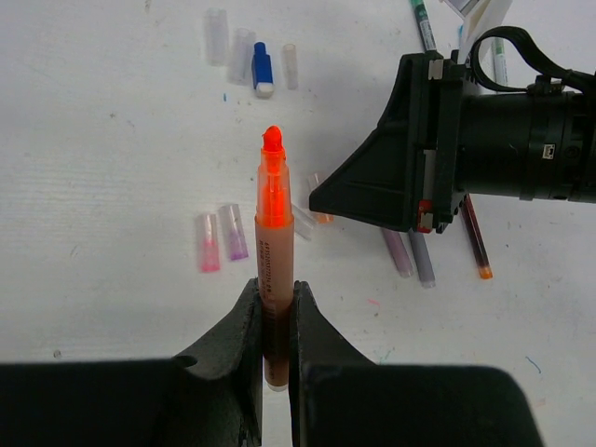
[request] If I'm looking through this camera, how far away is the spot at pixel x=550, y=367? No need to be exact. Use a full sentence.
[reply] From the lens, the spot at pixel x=550, y=367 is about 35 centimeters away.
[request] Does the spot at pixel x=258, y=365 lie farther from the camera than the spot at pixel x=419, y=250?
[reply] no
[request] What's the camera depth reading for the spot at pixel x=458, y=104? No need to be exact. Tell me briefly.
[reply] The depth of the spot at pixel x=458, y=104 is 18 centimeters.
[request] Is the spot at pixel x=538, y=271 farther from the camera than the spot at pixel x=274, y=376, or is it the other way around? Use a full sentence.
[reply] Looking at the spot at pixel x=538, y=271 and the spot at pixel x=274, y=376, the one further back is the spot at pixel x=538, y=271.
